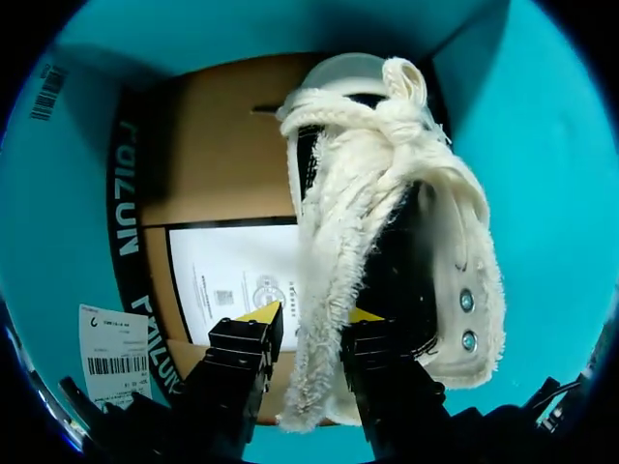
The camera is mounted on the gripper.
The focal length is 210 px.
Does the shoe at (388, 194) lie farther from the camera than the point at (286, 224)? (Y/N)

N

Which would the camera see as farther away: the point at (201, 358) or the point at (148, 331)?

The point at (201, 358)

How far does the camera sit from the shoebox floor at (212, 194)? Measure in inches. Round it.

5 inches

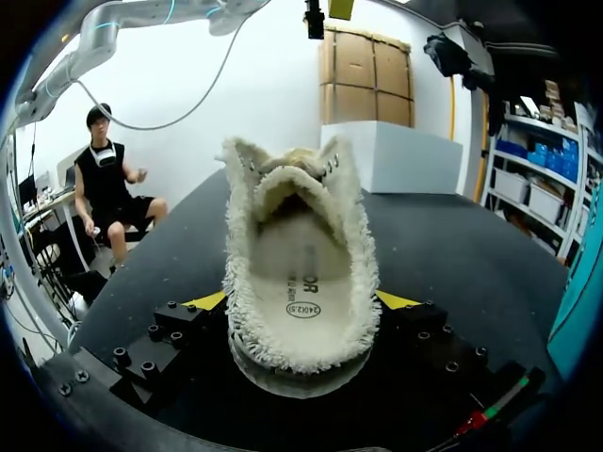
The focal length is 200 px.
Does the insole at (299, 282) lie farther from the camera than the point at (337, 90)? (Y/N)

N

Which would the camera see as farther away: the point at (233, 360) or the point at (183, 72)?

The point at (183, 72)

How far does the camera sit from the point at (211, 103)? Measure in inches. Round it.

49 inches

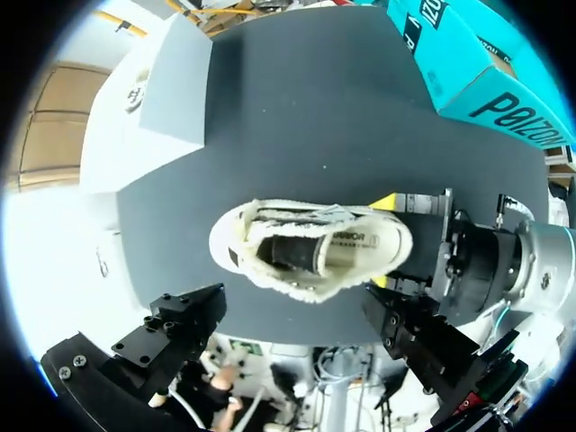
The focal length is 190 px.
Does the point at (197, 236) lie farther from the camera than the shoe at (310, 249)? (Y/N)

Y

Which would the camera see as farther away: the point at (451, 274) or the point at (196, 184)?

The point at (196, 184)

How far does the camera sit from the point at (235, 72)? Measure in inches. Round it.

10 inches

